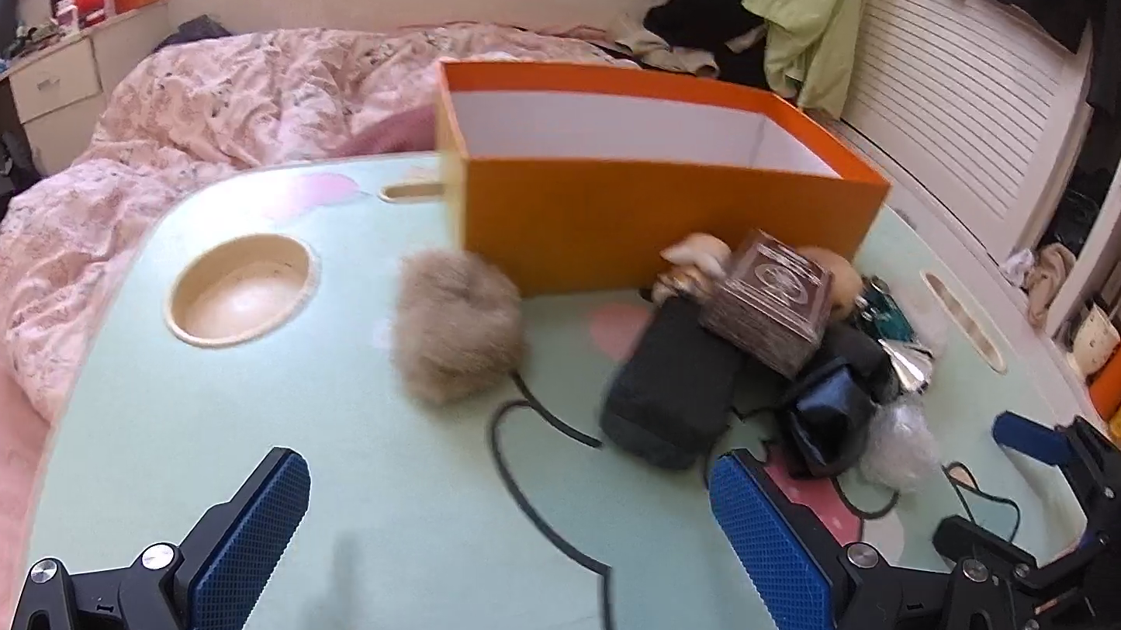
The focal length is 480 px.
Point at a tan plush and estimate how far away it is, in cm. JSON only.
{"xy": [460, 309], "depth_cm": 15.5}
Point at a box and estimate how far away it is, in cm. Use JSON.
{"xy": [572, 169], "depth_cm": 15.9}
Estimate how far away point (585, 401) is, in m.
0.168
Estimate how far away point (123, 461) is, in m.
0.135
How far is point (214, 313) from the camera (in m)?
0.194
